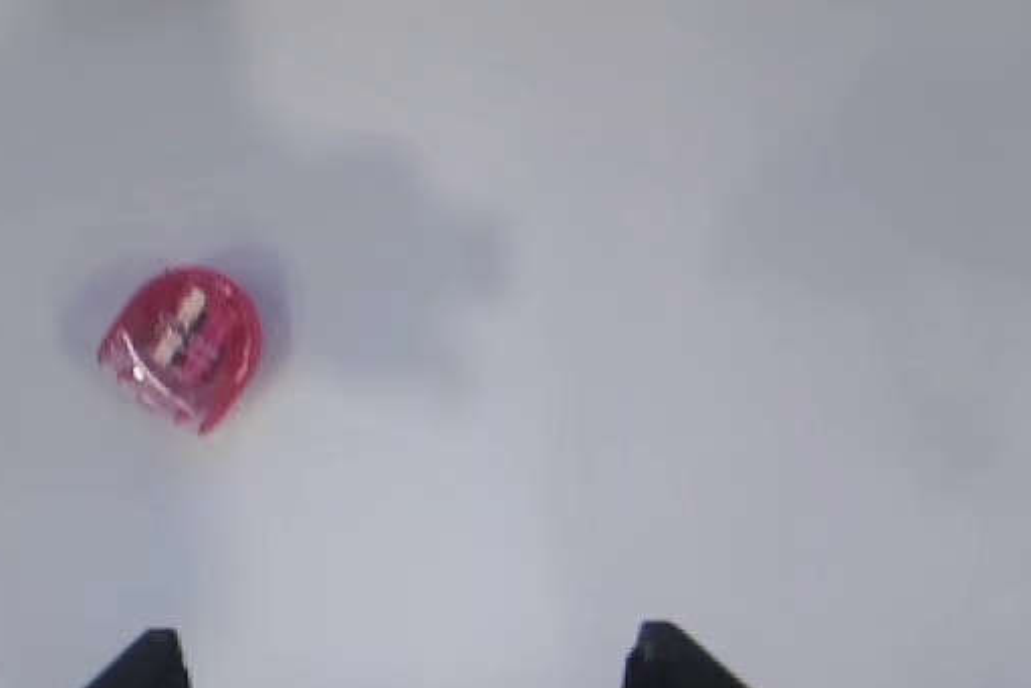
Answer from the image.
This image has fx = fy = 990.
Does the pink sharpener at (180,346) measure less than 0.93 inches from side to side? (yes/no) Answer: no
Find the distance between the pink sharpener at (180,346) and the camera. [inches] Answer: 10.3 inches
